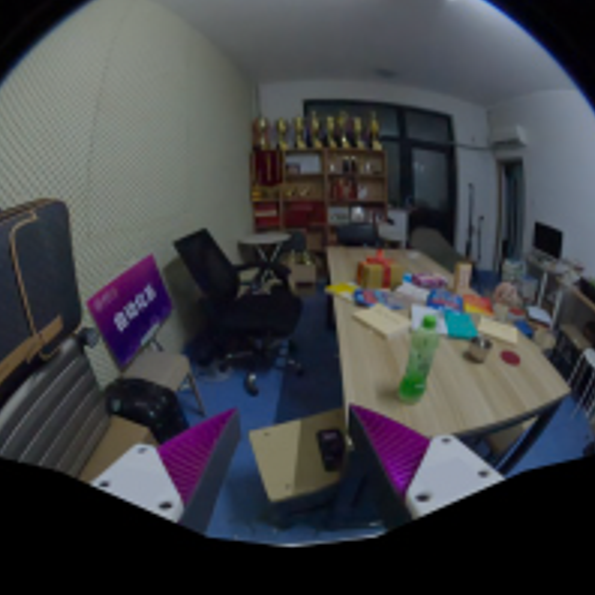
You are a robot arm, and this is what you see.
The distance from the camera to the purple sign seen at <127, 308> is 1.178 meters.
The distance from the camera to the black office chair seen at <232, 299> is 1.824 meters.
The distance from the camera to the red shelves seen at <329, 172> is 3.128 meters.
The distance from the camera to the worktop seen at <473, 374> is 0.612 meters.
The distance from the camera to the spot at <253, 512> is 0.859 meters.
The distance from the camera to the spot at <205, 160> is 1.934 meters.
